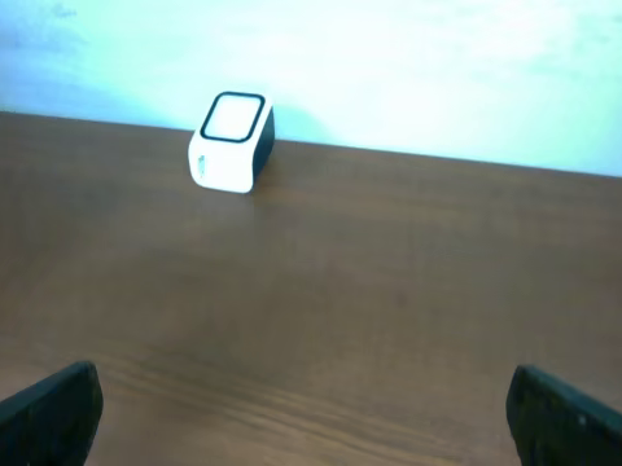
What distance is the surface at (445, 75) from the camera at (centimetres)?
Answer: 53.6 centimetres
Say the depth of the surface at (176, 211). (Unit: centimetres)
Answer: 54.1 centimetres
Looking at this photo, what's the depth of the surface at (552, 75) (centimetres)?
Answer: 50.5 centimetres
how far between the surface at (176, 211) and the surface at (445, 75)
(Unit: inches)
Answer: 15.2 inches
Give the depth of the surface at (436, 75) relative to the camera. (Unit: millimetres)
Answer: 538 millimetres
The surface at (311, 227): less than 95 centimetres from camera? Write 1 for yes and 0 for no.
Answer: 1
